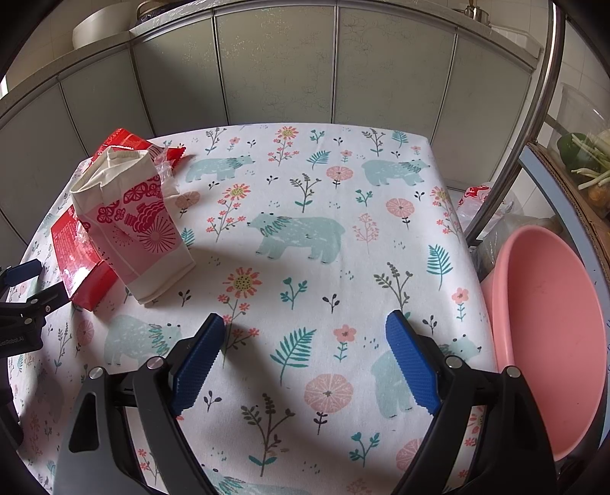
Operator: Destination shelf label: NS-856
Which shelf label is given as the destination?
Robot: NS-856
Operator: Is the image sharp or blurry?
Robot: Mostly sharp
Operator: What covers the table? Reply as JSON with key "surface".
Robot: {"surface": "white cloth with bear and plant print"}
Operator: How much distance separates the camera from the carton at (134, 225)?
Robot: 103mm
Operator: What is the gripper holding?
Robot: The gripper in front is open and holding nothing.
